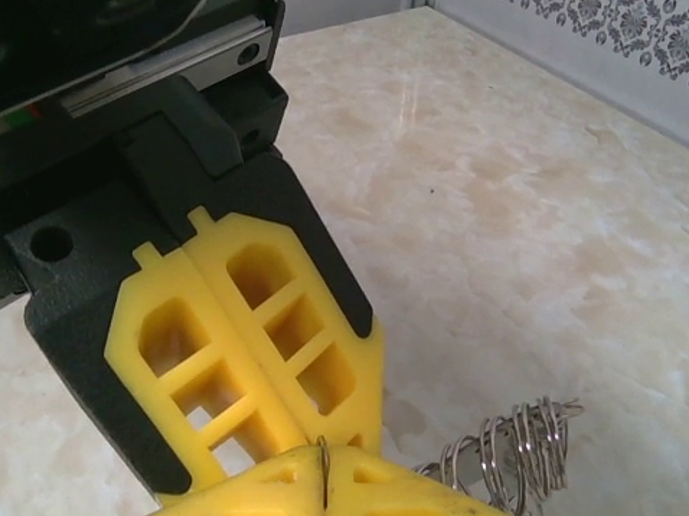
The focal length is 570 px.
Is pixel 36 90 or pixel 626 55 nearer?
pixel 36 90

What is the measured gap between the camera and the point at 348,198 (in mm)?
490

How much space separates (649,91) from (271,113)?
0.620m

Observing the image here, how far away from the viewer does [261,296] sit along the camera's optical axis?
112 millimetres

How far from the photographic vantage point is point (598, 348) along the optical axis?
1.263ft

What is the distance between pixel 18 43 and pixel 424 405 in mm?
315

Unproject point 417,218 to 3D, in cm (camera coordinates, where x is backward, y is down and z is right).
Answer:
(-47.5, -3.3, 6.0)

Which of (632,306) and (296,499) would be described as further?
(632,306)

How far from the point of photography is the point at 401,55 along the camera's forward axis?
699 millimetres

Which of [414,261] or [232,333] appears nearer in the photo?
[232,333]

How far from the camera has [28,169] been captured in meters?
0.085

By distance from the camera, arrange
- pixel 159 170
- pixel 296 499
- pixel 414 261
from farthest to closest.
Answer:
1. pixel 414 261
2. pixel 159 170
3. pixel 296 499

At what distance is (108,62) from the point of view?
8.6 centimetres

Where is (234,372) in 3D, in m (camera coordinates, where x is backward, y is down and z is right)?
(-0.094, 0.019, -0.018)

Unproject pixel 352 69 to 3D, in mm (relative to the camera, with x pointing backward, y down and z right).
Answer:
(-666, -220, 9)

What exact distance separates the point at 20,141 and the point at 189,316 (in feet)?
0.125

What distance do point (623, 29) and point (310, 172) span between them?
0.395 meters

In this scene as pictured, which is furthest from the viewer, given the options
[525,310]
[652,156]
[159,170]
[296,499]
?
[652,156]

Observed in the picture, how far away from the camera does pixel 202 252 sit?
9.5 centimetres

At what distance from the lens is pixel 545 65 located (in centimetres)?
72.7

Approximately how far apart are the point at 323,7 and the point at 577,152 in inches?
17.13

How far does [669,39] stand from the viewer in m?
0.593

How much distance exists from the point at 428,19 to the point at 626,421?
0.617 meters
